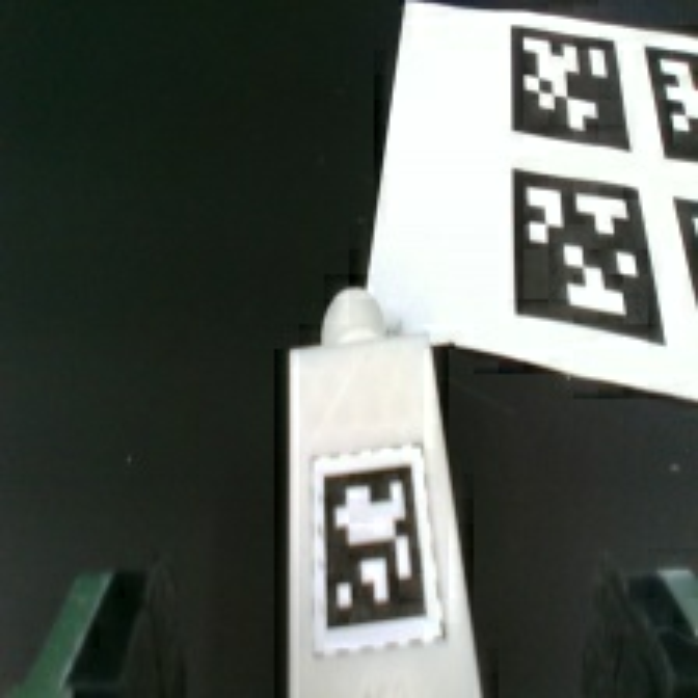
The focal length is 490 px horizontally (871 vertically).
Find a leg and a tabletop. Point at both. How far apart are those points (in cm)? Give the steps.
Leg: pixel (369, 422), depth ≈ 11.2 cm
Tabletop: pixel (157, 282), depth ≈ 18.1 cm
Gap across the image ≈ 7.9 cm
Depth gap = 18.1 - 11.2 = 6.9 cm
Straight-line distance = sqrt(gap across the image^2 + depth gap^2) = sqrt(7.9^2 + 6.9^2) = 10.5 cm
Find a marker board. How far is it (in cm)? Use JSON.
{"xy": [468, 188], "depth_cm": 19.6}
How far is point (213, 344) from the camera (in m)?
0.169
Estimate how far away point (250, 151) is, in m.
0.210
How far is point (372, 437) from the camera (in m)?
0.111
